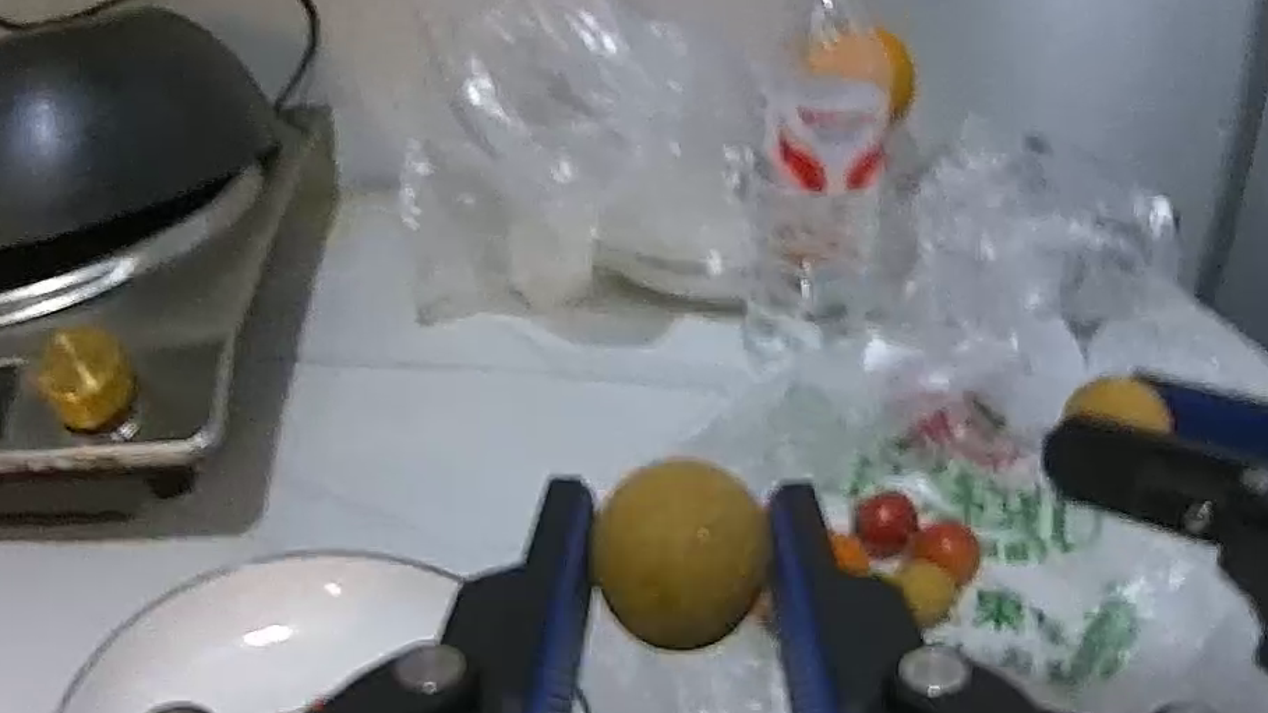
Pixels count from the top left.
Which side edge of the frame is the white plate near 265,638 closest to: left or right?
Answer: Left.
The white plate near 265,638 should sit in the middle of the final image. Adding canvas is not allowed, only trimming: which side, right or left?
Answer: Right.
From the viewpoint of someone facing the lens, which side is the small red tomato near 886,518 on when compared to the round yellow-brown fruit near 684,543, left or right?
Answer: Left.
If air were blown at the small red tomato near 886,518 from the photo's middle outward, which way would the small red tomato near 886,518 be pushed, right or left?
Answer: Right.
